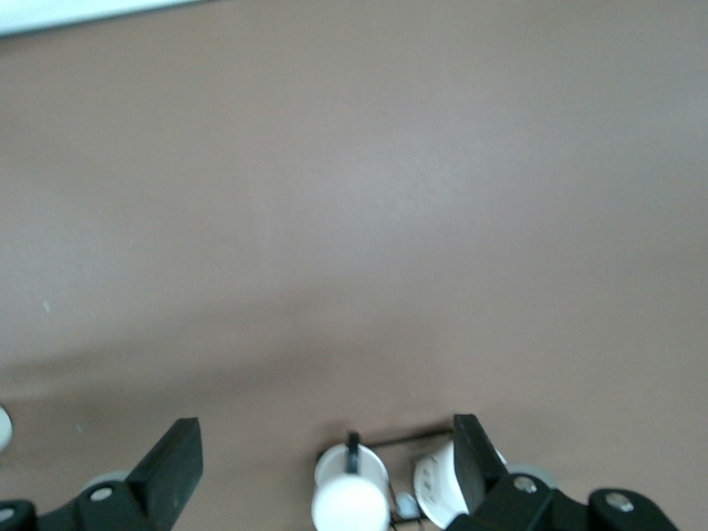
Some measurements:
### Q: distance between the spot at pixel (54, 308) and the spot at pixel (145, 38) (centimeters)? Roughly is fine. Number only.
40

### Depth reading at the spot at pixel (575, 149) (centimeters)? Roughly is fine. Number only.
60

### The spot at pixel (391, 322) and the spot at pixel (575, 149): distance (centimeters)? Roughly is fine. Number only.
36

